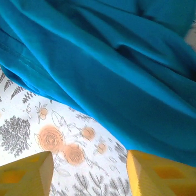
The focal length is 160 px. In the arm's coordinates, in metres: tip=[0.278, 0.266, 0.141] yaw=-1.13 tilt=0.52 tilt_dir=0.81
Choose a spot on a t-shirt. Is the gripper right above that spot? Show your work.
T-shirt: at (119, 61)
Where the gripper would land: (107, 128)
Error right in the picture ≈ 0.019 m
Error up in the picture ≈ 0.071 m
Picture right, in the arm's axes = (cos(yaw), sin(yaw)) = (cos(-1.13), sin(-1.13)) = (0.427, -0.904)
Picture up, in the arm's axes = (-sin(yaw), cos(yaw)) = (0.904, 0.427)
Move = error right × picture right + error up × picture up = 0.019 × (0.427, -0.904) + 0.071 × (0.904, 0.427) = (0.072, 0.013) m
New position = tip + move = (0.278, 0.266) + (0.072, 0.013) = (0.350, 0.279) m
Length of the move = √(0.072² + 0.013²) = 0.073 m
Lined up (within 0.02 m)? 0.073 ≥ 0.02, so no
